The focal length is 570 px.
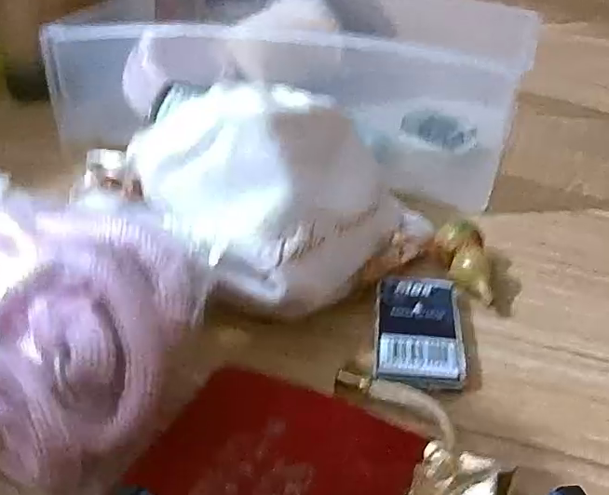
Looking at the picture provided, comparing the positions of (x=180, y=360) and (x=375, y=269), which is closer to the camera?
(x=180, y=360)

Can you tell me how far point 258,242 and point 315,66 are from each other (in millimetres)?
115

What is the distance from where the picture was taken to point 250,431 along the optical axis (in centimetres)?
14.5

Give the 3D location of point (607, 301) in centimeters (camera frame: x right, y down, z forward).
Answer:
(11.9, 1.8, 20.3)

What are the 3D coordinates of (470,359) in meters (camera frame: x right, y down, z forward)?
(0.054, 0.036, 0.179)

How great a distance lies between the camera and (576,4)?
0.421 meters

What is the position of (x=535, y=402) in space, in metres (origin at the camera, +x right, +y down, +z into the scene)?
(0.071, 0.046, 0.162)

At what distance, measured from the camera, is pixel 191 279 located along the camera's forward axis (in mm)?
154

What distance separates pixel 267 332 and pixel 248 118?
0.233 ft

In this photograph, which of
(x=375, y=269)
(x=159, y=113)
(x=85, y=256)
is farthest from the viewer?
(x=159, y=113)

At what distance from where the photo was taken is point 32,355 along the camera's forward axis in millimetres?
136

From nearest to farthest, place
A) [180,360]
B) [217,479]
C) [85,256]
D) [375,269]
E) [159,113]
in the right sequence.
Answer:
1. [217,479]
2. [85,256]
3. [180,360]
4. [375,269]
5. [159,113]

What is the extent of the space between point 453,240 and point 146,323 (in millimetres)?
120

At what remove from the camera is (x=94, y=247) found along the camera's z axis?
6.18 inches

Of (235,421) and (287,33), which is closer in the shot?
(235,421)

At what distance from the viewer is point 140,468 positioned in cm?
13.8

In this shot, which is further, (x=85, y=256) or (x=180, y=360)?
(x=180, y=360)

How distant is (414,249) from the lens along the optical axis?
0.719ft

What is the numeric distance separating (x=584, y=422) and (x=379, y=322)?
73mm

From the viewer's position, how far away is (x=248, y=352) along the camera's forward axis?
0.602ft

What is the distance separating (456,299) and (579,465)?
0.072 m

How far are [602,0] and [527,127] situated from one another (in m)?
0.180

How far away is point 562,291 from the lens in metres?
0.209
